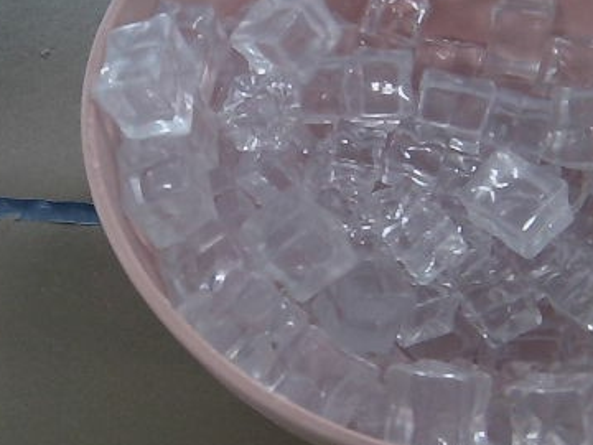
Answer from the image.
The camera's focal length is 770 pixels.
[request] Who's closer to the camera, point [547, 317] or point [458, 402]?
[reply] Point [458, 402]
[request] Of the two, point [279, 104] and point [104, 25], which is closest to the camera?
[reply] Point [104, 25]
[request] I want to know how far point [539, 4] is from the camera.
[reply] 27.1 centimeters
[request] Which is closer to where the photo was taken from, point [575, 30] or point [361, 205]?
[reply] Point [361, 205]
